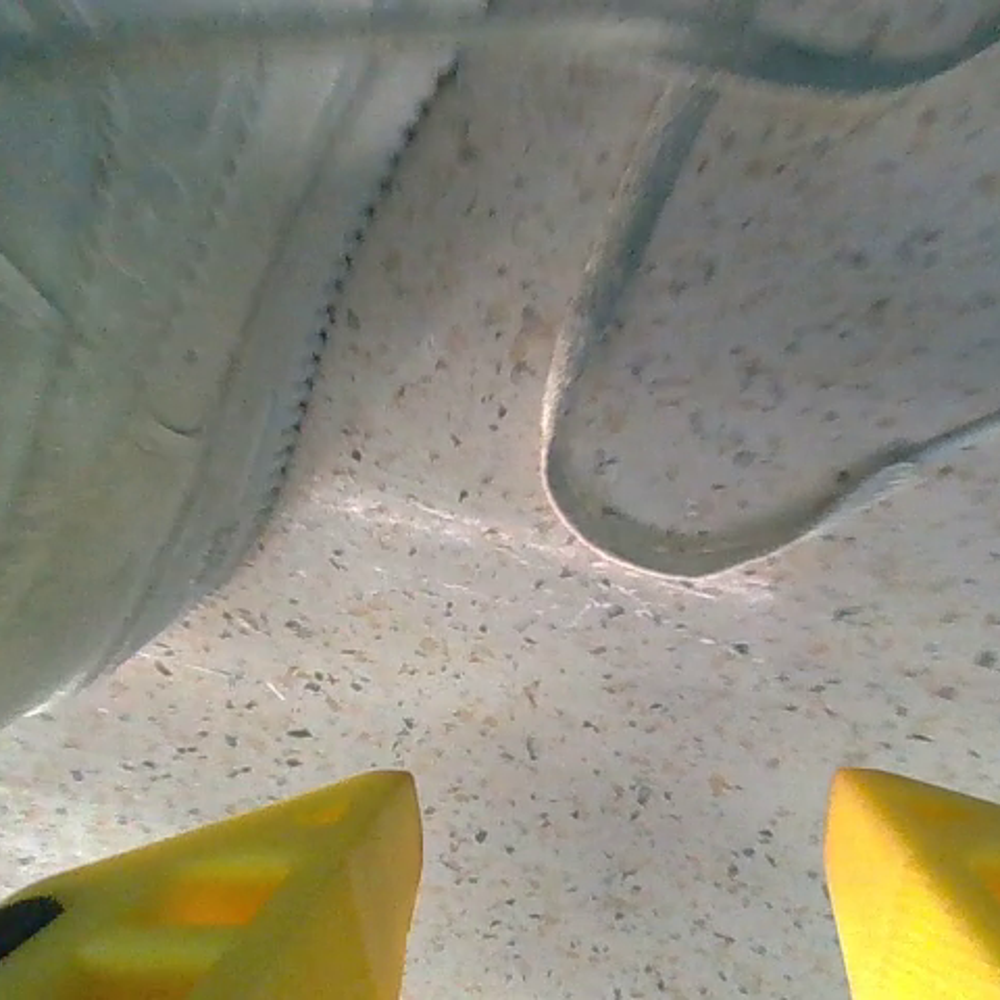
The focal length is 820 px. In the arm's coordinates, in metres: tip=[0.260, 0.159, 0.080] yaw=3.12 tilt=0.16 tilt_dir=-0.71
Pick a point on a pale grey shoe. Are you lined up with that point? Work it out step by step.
Pale grey shoe: at (144, 230)
Where the gripper would land: (664, 563)
Gap right in the picture ≈ -0.051 m
Gap up in the picture ≈ 0.064 m
Picture right, in the arm's axes = (cos(yaw), sin(yaw)) = (cos(3.12), sin(3.12)) = (-1.000, 0.022)
Picture up, in the arm's axes = (-sin(yaw), cos(yaw)) = (-0.022, -1.000)
Move = gap right * picture right + gap up * picture up = -0.051 * (-1.000, 0.022) + 0.064 * (-0.022, -1.000) = (0.050, -0.065) m
Goal = tip + move = (0.260, 0.159) + (0.050, -0.065) = (0.310, 0.094) m
Length of the move = sqrt(0.050^2 + (-0.065)^2) = 0.082 m
Lined up (within 0.02 m)? 0.082 >= 0.02, so no
